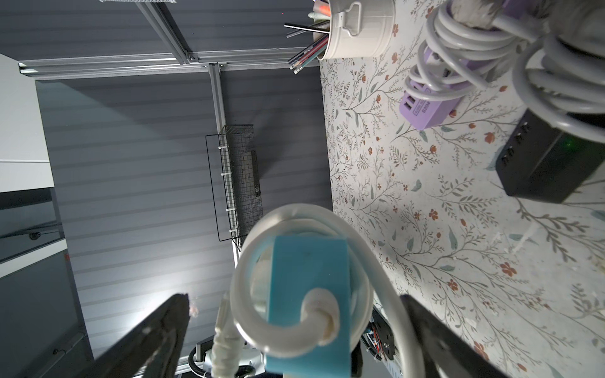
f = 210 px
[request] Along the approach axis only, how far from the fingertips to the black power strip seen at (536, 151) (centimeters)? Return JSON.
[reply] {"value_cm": 9.1}
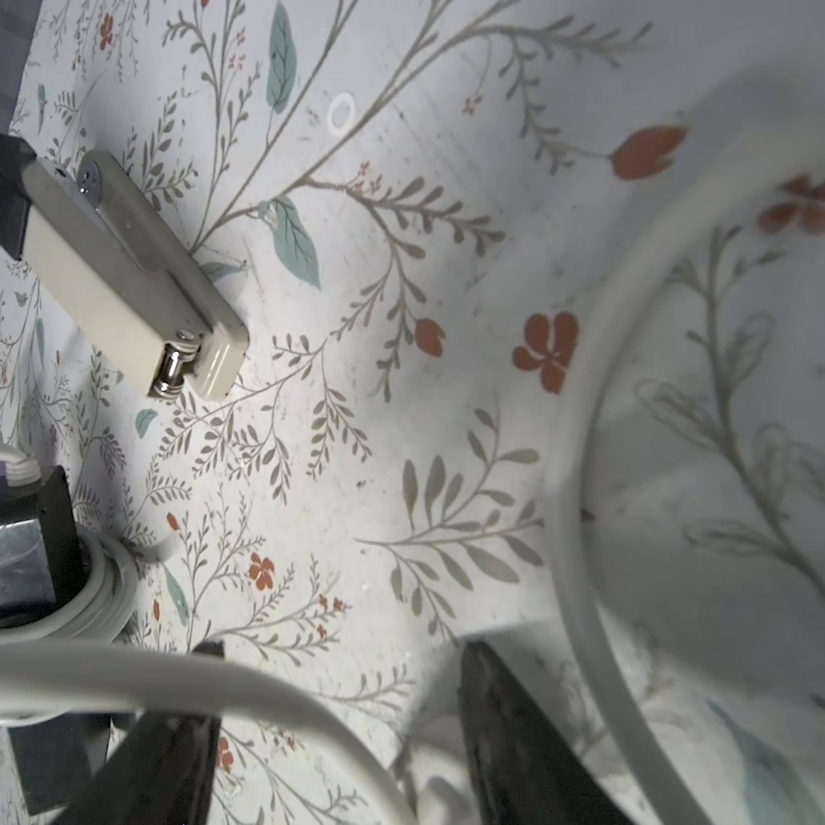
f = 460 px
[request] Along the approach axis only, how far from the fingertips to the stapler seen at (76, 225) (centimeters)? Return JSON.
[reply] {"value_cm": 11.8}
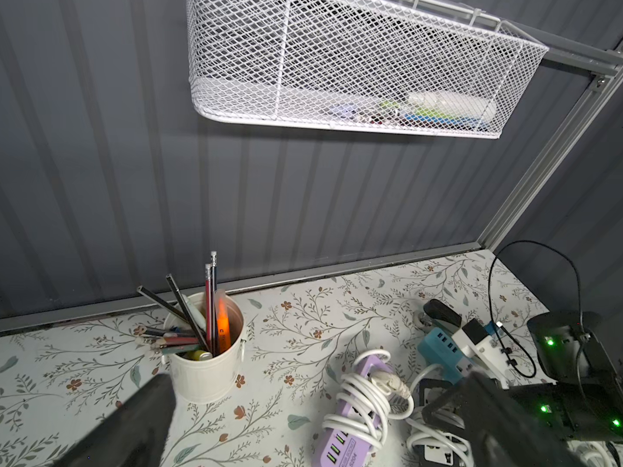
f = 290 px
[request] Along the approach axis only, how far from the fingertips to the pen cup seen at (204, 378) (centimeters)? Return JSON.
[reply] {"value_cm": 17.6}
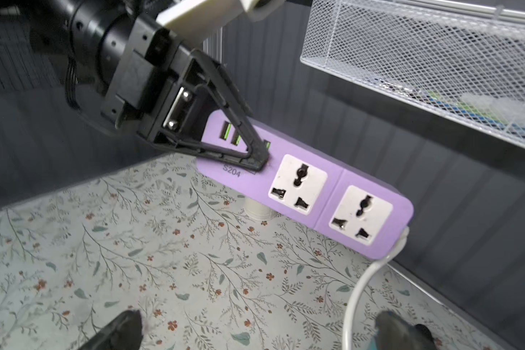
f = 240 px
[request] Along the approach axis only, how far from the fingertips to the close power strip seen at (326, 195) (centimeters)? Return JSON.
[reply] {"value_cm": 9.0}
